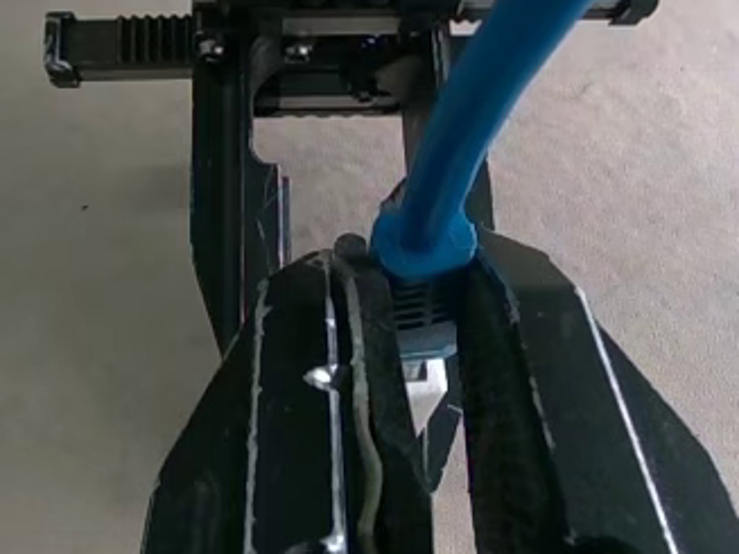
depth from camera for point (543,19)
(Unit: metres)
0.061 m.

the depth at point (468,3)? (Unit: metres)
0.138 m.

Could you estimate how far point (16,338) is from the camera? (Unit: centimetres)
16.4 cm.

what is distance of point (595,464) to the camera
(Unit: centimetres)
6.4 cm.

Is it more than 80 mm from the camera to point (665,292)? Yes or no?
Yes.

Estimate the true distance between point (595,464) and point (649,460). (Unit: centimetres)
0.4 cm.

